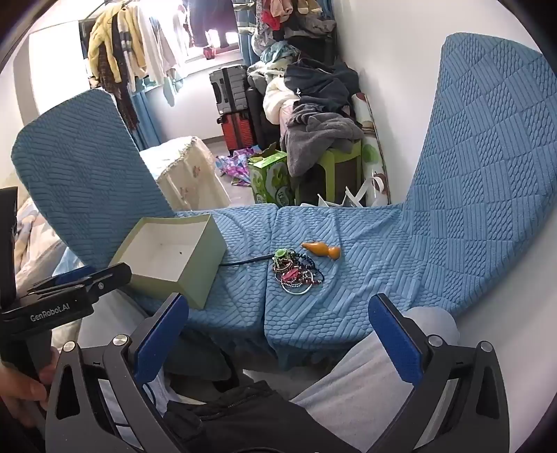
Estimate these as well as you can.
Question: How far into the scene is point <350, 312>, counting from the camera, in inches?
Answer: That's 14.2 inches.

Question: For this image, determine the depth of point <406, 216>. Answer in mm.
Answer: Roughly 492 millimetres.

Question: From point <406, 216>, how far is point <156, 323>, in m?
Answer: About 0.581 metres apart.

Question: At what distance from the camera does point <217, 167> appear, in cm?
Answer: 164.2 centimetres from the camera.

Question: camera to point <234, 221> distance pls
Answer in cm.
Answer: That's 58.6 centimetres.

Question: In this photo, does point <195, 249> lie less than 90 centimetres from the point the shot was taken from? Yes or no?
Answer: Yes

